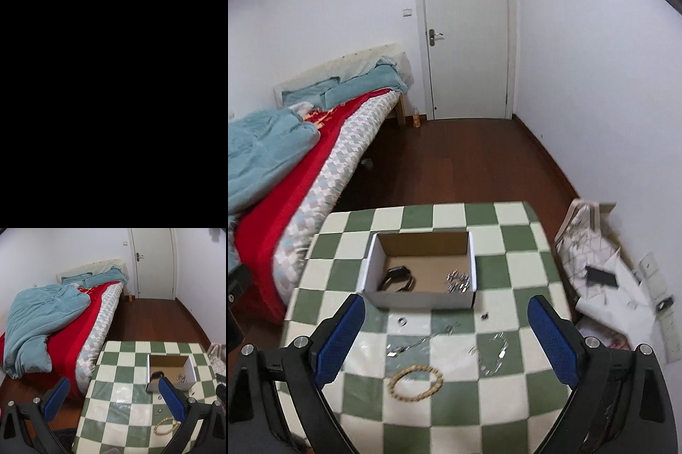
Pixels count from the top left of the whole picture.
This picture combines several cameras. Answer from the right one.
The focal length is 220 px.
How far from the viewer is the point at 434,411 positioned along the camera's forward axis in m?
0.240

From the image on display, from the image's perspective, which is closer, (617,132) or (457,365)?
(457,365)

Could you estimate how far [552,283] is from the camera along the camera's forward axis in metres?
0.392

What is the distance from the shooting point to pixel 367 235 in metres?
0.484

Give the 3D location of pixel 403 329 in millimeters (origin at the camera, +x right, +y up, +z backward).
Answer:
(-89, -178, -337)

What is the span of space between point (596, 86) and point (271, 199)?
1512 millimetres

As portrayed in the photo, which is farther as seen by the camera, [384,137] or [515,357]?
[384,137]

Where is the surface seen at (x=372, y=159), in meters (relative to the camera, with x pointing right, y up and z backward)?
(-0.666, 0.557, -1.619)

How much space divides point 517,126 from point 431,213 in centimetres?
199.6

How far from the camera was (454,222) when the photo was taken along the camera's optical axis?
50.6 centimetres

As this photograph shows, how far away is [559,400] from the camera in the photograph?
9.36 inches

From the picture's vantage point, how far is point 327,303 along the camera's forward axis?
361 mm

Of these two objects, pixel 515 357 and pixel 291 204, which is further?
pixel 291 204

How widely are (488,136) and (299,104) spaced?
5.909 feet

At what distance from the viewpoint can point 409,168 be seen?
4.935 feet

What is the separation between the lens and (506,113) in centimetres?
214.9

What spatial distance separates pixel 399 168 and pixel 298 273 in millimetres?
1210
